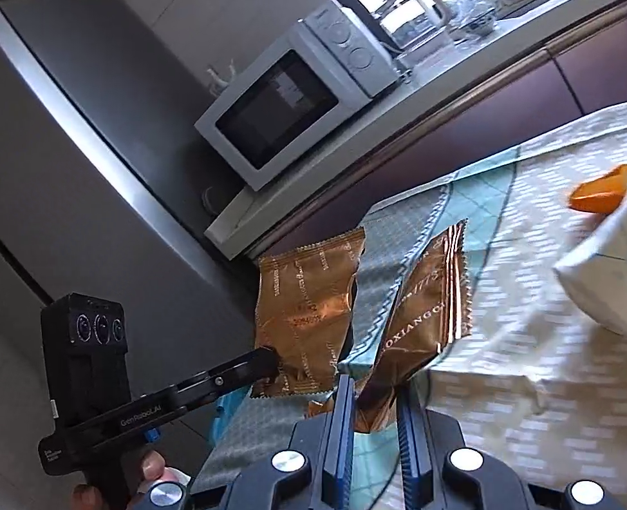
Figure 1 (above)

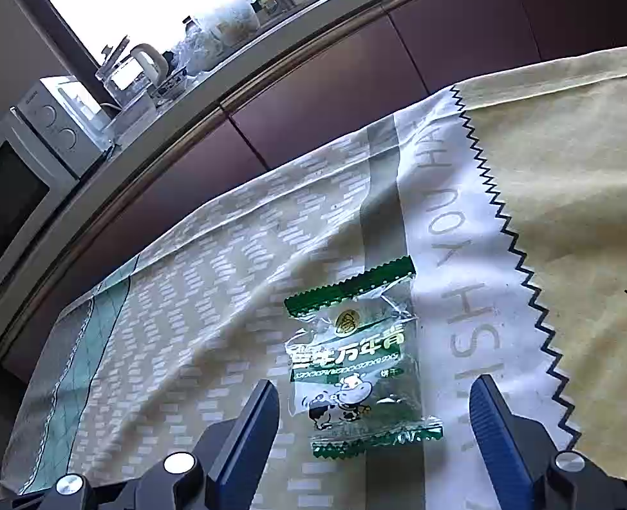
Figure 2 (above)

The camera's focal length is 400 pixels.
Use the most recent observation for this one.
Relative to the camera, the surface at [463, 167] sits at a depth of twenty-one centimetres.
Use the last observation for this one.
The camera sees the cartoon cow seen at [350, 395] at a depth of thirteen centimetres.
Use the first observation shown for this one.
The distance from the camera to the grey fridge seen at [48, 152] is seventy centimetres.
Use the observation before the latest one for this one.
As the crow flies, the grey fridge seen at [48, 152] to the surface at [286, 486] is ninety centimetres.
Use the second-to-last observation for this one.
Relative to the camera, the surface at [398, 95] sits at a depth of sixty-nine centimetres.
